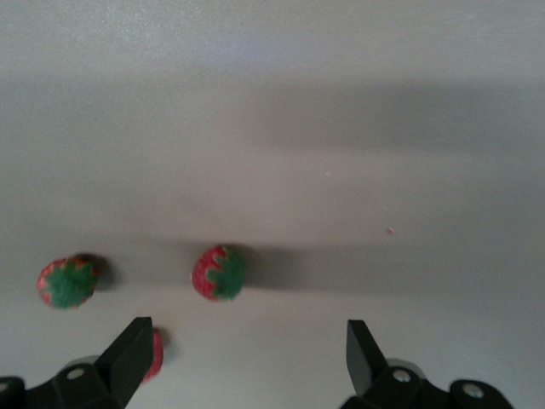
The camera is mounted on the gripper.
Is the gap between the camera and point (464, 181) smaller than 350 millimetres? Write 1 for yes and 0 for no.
1
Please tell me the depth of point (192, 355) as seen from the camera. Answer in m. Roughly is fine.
0.24 metres
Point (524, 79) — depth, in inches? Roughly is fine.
6 inches
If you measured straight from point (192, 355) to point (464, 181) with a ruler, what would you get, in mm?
216 millimetres
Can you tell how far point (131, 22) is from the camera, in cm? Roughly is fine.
16 centimetres
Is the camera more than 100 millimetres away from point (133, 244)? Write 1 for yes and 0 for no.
1
